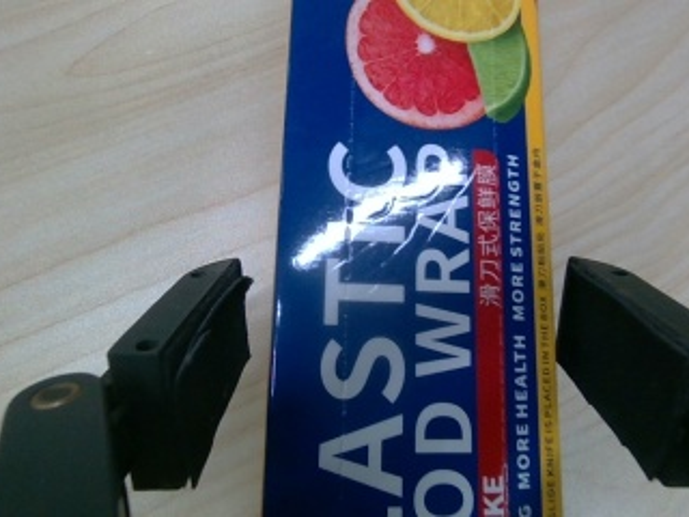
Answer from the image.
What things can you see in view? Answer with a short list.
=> Food wrap box, black gripper fingers, light wood-grain surface
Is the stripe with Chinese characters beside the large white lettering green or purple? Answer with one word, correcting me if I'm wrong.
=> Red
Distance of the spot at (246, 65) from the lens?
=> about 0.136 meters
depth from camera for the plastic wrap box located at (408, 268)
=> about 0.086 meters
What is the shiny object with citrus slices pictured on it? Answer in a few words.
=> A box of plastic food wrap
